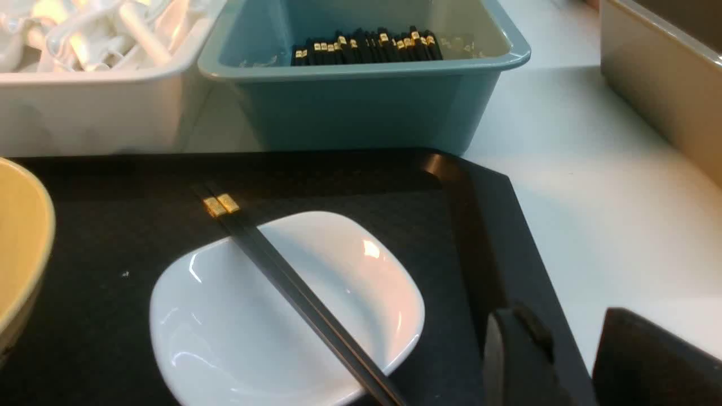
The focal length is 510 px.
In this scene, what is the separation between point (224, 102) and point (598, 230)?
35.5cm

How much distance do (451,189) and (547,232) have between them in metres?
0.07

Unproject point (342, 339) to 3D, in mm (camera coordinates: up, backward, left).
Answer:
(-66, -267, 15)

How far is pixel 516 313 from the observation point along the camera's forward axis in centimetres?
10.6

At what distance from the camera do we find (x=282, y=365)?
0.884 feet

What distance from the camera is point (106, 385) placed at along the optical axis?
0.869 ft

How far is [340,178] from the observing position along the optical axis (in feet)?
1.31

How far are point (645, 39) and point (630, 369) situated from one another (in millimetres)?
404

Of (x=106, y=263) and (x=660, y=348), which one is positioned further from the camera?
(x=106, y=263)

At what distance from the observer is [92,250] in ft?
1.14

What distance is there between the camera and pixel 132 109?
1.243 feet

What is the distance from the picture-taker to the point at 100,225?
36.8cm

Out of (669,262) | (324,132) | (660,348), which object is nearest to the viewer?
(660,348)

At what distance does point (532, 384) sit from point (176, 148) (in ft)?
1.31

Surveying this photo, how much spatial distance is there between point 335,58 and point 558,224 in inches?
12.30

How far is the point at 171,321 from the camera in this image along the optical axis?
0.898 feet

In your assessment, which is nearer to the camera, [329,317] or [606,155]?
[329,317]

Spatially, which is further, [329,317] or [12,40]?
[12,40]

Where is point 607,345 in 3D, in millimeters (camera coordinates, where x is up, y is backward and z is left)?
(-27, -106, -48)

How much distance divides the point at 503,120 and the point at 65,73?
13.91 inches

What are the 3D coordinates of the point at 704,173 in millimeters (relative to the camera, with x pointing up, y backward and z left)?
(30, -399, -258)

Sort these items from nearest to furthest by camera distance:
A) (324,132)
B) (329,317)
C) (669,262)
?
(329,317) < (669,262) < (324,132)

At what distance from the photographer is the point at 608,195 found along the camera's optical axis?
0.38 metres
